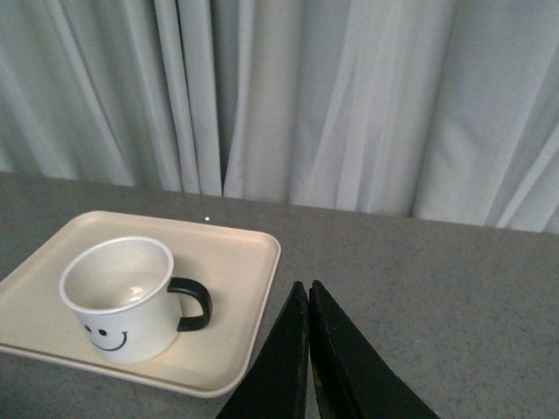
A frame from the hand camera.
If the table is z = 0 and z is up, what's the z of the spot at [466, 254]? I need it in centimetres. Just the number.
0.0
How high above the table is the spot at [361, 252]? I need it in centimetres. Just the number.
0.0
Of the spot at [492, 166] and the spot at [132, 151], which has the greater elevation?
spot at [492, 166]
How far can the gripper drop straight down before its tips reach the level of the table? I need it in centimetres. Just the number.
22.6
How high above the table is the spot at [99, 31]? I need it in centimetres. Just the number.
24.7
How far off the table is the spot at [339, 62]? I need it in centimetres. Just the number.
22.6
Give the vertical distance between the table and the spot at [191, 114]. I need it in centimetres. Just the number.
14.0
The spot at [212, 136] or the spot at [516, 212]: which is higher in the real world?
spot at [212, 136]
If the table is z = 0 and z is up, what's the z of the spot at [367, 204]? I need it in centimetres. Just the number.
1.8
